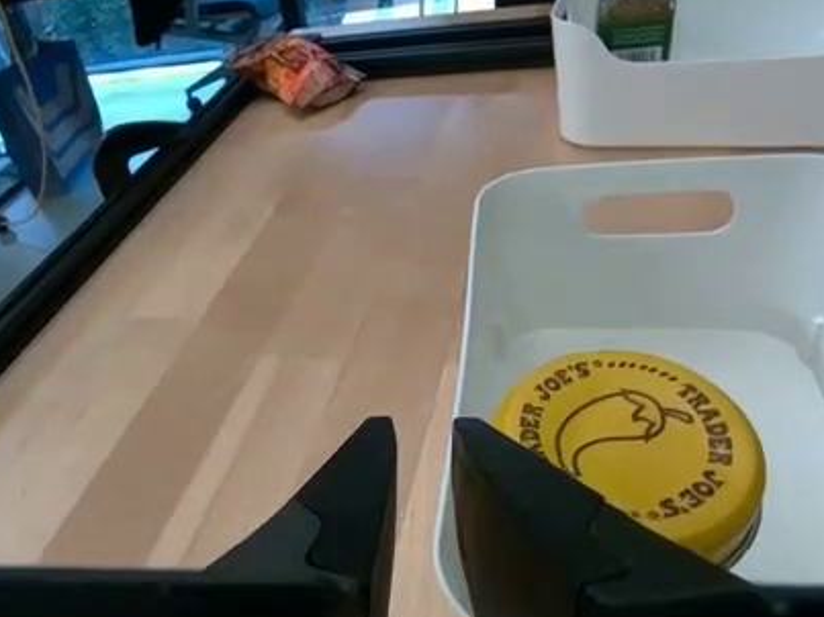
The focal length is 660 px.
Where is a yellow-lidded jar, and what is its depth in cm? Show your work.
Pixel: (620, 417)
Endpoints: (544, 366), (759, 508)
Size in pixels = √((759 − 544)² + (508 − 366)²) = 258 px
Physical size ≈ 4.6 cm
Depth = focal length × physical size / size in pixels = 660 × 4.6 / 258 = 11.8 cm
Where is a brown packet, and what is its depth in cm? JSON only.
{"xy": [293, 70], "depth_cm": 58.5}
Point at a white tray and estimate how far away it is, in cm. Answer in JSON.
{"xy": [780, 101], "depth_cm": 37.4}
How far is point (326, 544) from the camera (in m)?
0.06
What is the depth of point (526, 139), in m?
0.46
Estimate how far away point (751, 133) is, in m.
0.39
